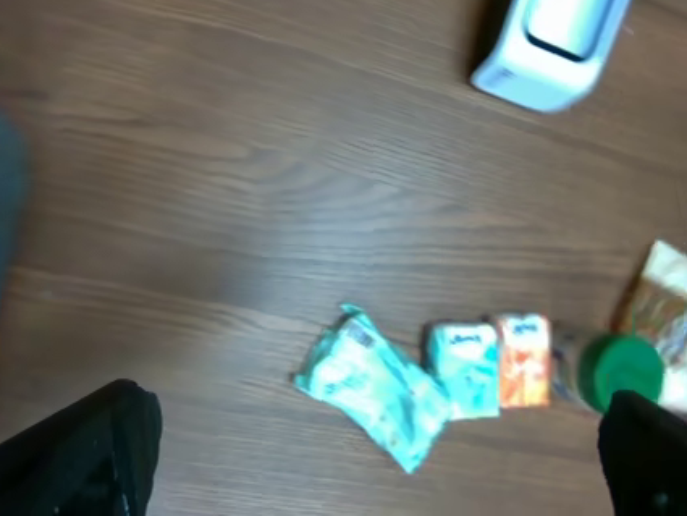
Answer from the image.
By how much should the gripper move forward to bring its tips level with the snack bag at [522, 327]?
A. 18cm
B. 29cm
B
By how much should the gripper move forward to bring its tips level with the teal packet at [358, 376]?
A. 89cm
B. 13cm
C. 24cm
D. 46cm
C
In which direction and by how much should the end effector translate sideways to align with the snack bag at [522, 327]?
A. 12cm to the left
B. 12cm to the right
B
